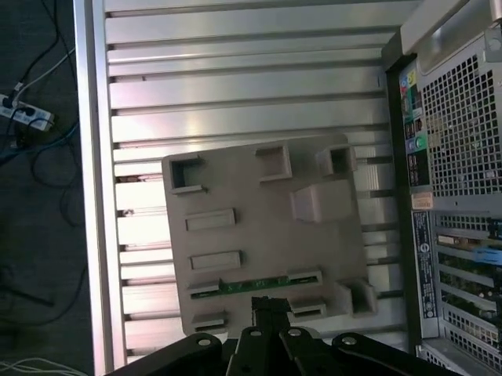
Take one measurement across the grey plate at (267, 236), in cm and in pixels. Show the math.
True size ≈ 21.6 cm
Edge pixels: (172, 250), (360, 223)
Size in pixels = √((360 - 172)² + (250 - 223)²) = 190 px
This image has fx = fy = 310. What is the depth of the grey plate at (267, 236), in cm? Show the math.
Depth = focal length · true size / size in pixels = 310 · 21.6 / 190 = 35.2 cm
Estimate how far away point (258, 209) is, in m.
0.35
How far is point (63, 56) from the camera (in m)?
1.19
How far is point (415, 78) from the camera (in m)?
0.32
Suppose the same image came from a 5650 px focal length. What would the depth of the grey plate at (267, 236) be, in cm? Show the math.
Depth = focal length · true size / size in pixels = 5650 · 21.6 / 190 = 642.3 cm
